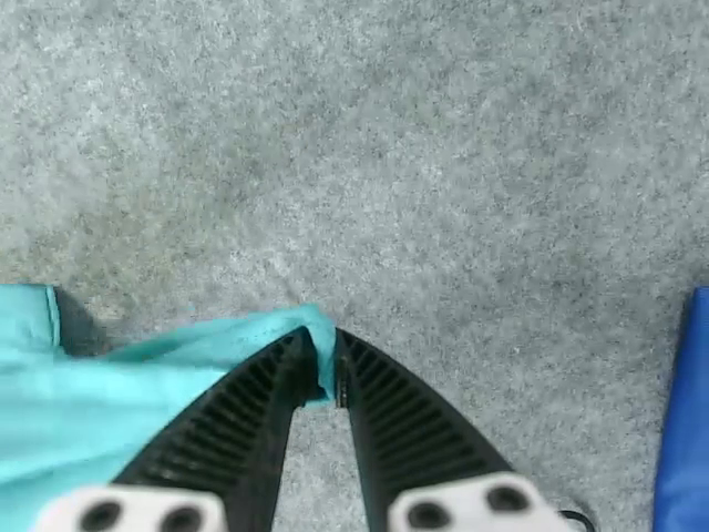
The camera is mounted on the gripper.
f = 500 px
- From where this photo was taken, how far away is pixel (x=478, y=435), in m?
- 0.090 metres
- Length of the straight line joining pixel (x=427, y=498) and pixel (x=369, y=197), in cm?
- 16.5 centimetres
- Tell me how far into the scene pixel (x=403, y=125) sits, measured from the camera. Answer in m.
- 0.219 metres
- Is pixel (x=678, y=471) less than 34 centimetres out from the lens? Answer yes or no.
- yes
